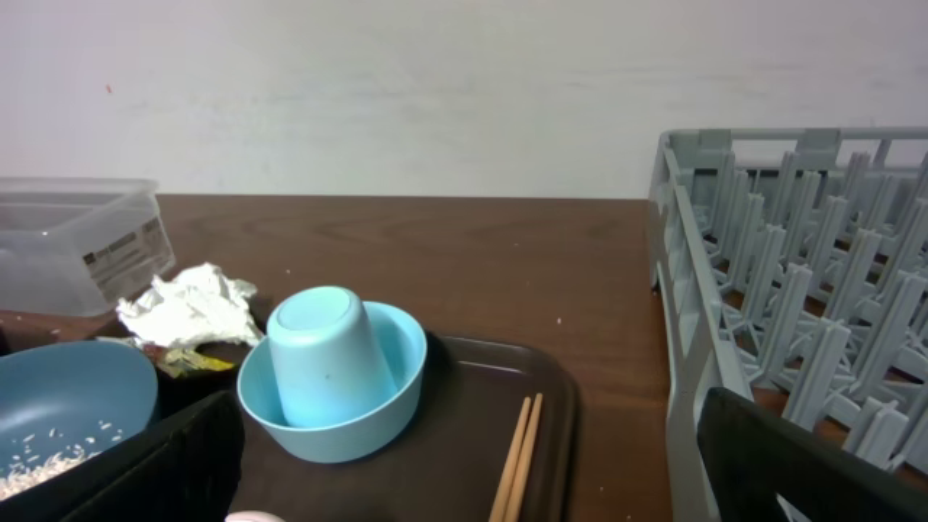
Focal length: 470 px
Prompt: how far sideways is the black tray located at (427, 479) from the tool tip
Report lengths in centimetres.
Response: My estimate is 2.0 cm to the left.

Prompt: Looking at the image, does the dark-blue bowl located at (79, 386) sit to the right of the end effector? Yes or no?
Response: no

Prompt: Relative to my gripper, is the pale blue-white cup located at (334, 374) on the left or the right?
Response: Left, as far as I can tell.

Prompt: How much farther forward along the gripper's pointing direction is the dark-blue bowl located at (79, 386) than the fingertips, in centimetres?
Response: 20.1 cm.

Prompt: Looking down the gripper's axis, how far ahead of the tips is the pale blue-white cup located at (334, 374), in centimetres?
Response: Something like 14.3 cm.

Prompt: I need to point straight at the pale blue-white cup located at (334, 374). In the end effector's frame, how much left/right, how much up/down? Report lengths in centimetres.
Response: The gripper should go 7.2 cm to the left and 9.9 cm down.

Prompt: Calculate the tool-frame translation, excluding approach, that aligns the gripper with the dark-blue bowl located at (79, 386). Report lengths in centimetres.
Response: The sideways and vertical offset from the gripper's axis to the dark-blue bowl located at (79, 386) is 28.4 cm to the left and 15.8 cm down.

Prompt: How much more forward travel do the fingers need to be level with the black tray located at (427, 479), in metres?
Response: Close to 0.124 m.

